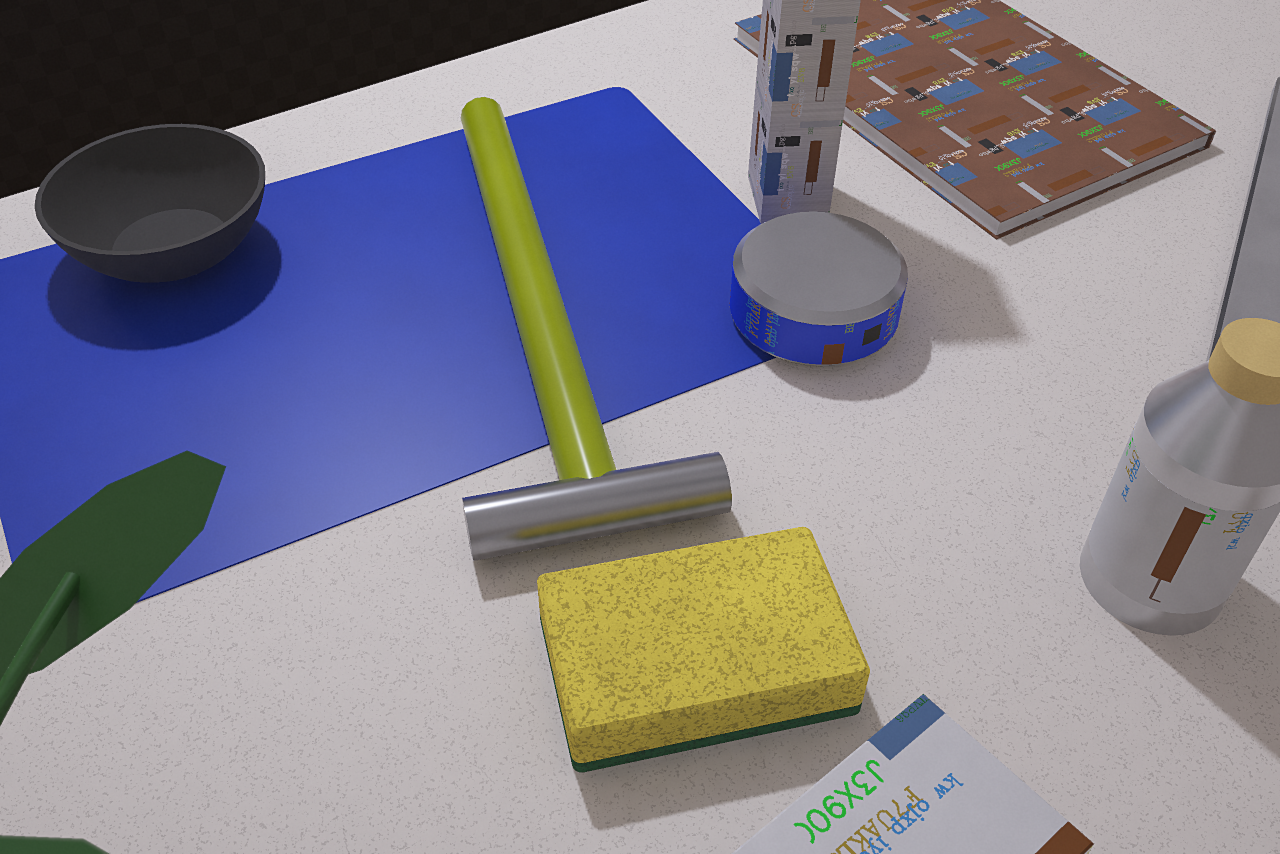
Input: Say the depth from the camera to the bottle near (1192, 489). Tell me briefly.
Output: Looks like 44.6 cm.
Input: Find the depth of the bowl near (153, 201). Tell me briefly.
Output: About 67.9 cm from the camera.
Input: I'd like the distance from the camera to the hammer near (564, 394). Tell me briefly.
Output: Maybe 55.5 cm.
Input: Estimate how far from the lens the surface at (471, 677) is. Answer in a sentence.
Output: That's 48.5 cm.
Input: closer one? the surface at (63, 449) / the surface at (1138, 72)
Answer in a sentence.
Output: That's the surface at (63, 449).
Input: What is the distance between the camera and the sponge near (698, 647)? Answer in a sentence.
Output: I'd estimate 46.1 cm.
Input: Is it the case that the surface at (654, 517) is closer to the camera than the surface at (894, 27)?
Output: yes
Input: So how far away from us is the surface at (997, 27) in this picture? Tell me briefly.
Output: Depth: 81.3 cm.
